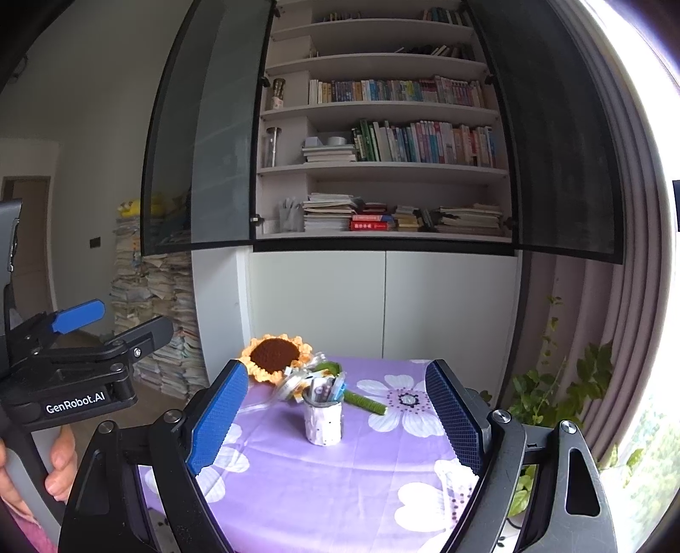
Prompt: What's the 3D distance the spot at (168,382) to the spot at (399,212)? A rough figure will do.
Response: about 155 cm

Prompt: Which is closer to where the photo was taken from, the spot at (370,439) or the spot at (399,212)?
Response: the spot at (370,439)

Prompt: Estimate how far the spot at (412,230) lies from the spot at (296,388) in the physical scene. A rough figure will do.
Response: about 69 cm

Prompt: Depth comparison between the spot at (412,230) and the spot at (146,245): which is farther?
Response: the spot at (412,230)

Prompt: Is it the spot at (311,255) or the spot at (296,388) that's farther from the camera?
Response: the spot at (311,255)

Prompt: How far does the spot at (168,382) lie from the point of view of this shot? A rough figure will do.
Response: about 126 cm

